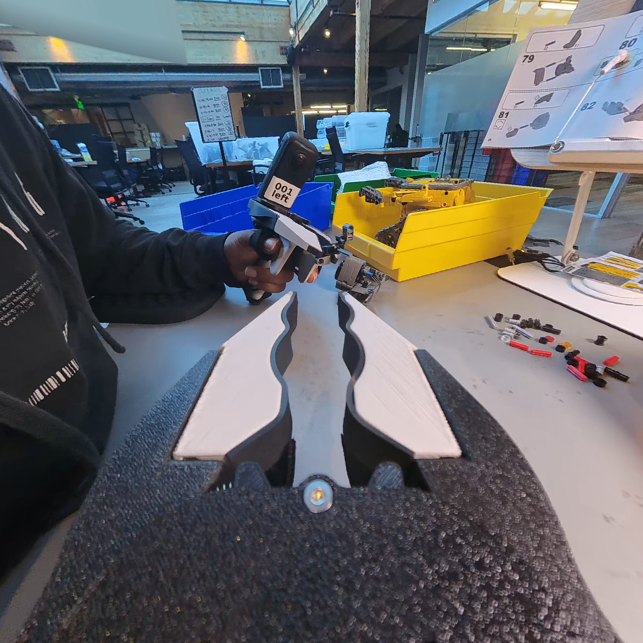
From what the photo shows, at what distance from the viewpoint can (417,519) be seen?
0.048 metres

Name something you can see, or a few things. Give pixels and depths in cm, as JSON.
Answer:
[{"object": "blue bin", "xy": [219, 212], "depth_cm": 60.1}, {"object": "stand", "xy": [581, 209], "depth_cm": 35.4}]

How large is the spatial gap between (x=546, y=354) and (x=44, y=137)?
54.2 centimetres

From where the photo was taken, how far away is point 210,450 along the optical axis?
63mm

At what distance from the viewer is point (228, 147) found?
2516 mm

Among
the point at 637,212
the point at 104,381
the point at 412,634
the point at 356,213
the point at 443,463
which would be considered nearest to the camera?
the point at 412,634

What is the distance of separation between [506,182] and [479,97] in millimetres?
1340

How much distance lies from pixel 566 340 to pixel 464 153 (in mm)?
5884

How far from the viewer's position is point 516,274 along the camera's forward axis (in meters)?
0.405

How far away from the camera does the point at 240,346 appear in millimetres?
95

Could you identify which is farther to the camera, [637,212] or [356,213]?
[637,212]

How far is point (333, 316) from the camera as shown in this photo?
34.3 centimetres

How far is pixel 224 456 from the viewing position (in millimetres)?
62

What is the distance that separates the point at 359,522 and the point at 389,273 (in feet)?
1.316

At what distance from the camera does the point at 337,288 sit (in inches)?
16.06

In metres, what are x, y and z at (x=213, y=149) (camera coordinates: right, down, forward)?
(-0.983, -1.560, 2.447)

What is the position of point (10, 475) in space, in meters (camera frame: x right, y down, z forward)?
(-0.170, 0.084, 0.147)

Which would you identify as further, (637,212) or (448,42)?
(448,42)
